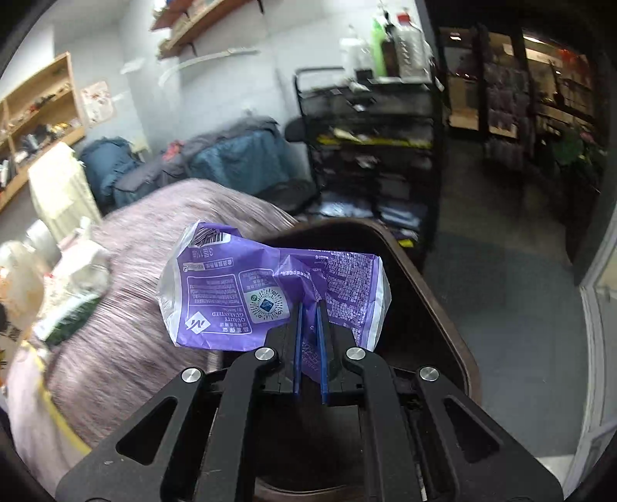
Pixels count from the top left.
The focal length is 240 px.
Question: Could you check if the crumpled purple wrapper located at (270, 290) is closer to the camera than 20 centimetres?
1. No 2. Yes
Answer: 2.

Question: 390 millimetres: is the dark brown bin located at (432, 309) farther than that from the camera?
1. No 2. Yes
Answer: 1.

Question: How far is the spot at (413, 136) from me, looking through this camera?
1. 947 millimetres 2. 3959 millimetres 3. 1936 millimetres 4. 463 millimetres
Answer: 4.

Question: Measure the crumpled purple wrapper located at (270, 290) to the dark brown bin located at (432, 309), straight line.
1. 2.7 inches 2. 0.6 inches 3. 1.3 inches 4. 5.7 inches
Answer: 4.

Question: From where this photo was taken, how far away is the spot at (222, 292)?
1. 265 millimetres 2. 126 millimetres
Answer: 2.

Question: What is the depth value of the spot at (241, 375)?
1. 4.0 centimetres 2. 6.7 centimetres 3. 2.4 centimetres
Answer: 2.

